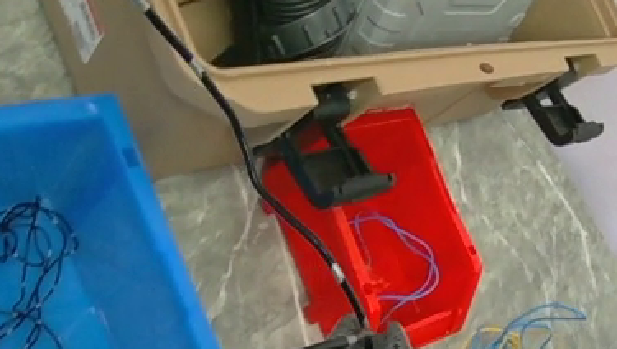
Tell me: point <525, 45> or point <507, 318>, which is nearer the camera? point <525, 45>
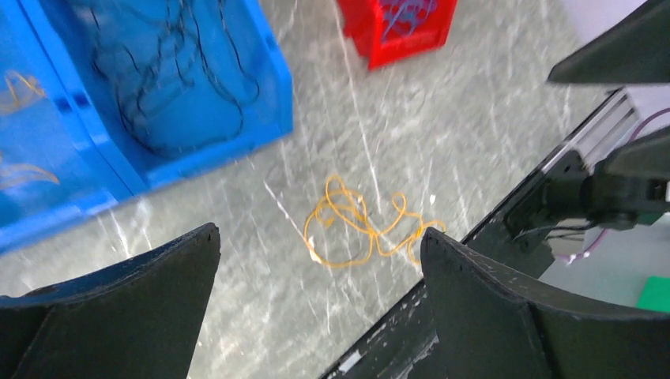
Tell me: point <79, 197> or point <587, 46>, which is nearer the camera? point <587, 46>
